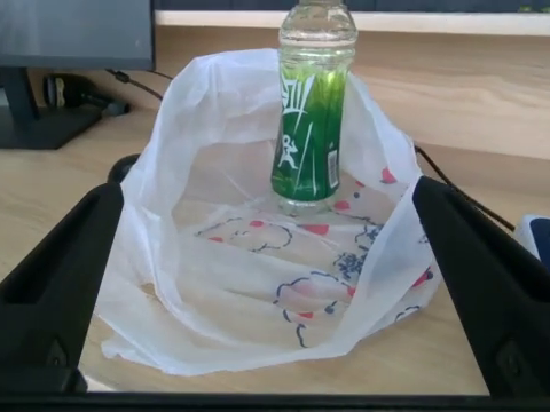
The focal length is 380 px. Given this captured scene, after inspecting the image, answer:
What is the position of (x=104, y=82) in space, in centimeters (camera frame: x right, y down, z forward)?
(-33.1, -23.9, 70.2)

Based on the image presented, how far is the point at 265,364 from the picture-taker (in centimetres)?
20.6

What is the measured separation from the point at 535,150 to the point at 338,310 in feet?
1.472

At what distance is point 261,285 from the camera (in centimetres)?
28.4

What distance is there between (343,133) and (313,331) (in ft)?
0.699

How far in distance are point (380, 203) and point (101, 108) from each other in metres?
0.532

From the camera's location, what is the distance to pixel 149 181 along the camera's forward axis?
0.296 meters

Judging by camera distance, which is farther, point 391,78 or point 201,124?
point 391,78

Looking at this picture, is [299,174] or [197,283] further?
[299,174]

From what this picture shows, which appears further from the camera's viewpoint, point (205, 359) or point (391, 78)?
point (391, 78)

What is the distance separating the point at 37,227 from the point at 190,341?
236 mm

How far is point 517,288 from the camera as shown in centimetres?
8.3

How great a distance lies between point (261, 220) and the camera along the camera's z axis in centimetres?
37.1

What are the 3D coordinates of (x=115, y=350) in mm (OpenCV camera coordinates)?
(-90, 82, 205)

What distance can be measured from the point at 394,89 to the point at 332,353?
0.452m

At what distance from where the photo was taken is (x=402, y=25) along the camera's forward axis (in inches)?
16.68

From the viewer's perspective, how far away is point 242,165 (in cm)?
45.4

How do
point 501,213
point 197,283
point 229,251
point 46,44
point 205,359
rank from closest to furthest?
point 205,359 → point 197,283 → point 229,251 → point 501,213 → point 46,44

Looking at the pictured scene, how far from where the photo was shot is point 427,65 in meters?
0.539

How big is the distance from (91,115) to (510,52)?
0.634 meters

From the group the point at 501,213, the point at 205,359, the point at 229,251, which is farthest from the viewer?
the point at 501,213

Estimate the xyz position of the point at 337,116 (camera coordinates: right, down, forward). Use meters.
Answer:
(0.057, -0.084, 0.356)

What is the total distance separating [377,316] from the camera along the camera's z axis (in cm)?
24.9
